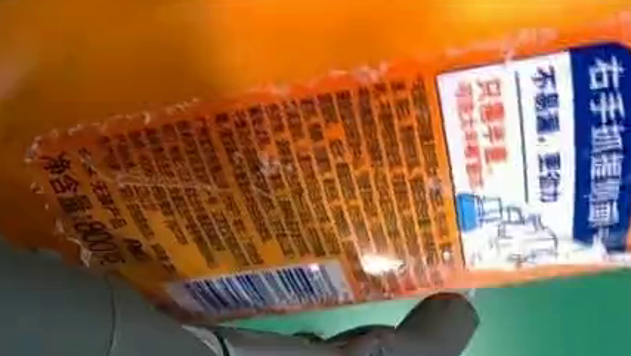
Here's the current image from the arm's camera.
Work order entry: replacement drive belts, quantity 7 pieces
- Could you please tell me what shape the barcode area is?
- Roughly rectangular
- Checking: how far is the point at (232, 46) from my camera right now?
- 10.1 cm
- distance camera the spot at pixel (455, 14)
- 9.6 cm
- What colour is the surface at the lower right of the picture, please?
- The surface there is green.
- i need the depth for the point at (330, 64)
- 10.0 cm
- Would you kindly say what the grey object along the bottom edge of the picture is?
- It appears to be part of the gripper, with grey fingers.
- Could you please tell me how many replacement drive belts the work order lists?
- The work order lists 7 pieces.
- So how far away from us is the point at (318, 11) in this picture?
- 9.9 cm
